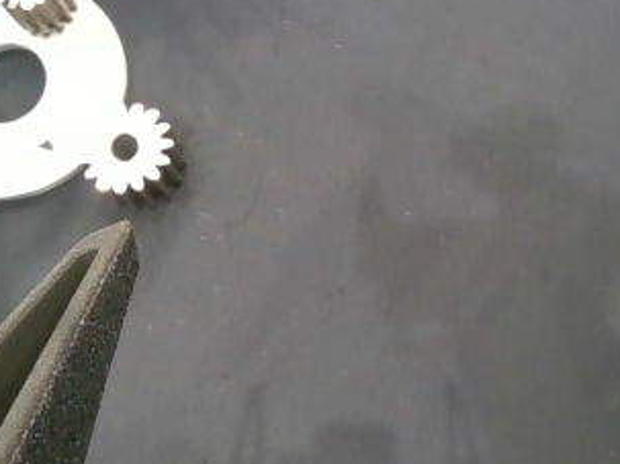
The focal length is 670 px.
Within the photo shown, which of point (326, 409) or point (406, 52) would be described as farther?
point (406, 52)

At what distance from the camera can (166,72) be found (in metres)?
0.40

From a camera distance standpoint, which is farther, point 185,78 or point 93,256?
point 185,78

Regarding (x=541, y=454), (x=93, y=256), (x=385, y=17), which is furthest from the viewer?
(x=385, y=17)

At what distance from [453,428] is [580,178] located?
0.16 meters

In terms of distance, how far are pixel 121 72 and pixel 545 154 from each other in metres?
0.25

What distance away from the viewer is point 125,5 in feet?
1.36

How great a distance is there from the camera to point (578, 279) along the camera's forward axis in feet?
1.17

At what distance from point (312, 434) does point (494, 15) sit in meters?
0.27

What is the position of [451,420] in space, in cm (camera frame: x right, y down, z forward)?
(7.4, 9.9, 34.1)

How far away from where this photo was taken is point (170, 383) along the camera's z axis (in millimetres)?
354

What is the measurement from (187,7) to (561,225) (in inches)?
10.06

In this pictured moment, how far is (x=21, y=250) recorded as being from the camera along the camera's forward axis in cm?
37.8

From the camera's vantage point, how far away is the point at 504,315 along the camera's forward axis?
0.35 meters

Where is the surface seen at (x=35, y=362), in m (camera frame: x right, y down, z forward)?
(-0.038, 0.018, 0.091)

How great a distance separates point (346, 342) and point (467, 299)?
0.07m

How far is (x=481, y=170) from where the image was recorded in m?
0.38

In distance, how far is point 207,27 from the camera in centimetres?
40.8

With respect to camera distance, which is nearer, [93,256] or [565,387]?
[93,256]

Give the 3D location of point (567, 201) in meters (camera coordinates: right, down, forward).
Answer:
(0.144, -0.017, 0.368)

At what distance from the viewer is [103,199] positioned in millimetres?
383

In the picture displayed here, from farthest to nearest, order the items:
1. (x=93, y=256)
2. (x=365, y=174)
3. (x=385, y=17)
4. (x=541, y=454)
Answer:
(x=385, y=17)
(x=365, y=174)
(x=541, y=454)
(x=93, y=256)

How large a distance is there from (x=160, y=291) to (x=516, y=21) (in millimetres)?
260
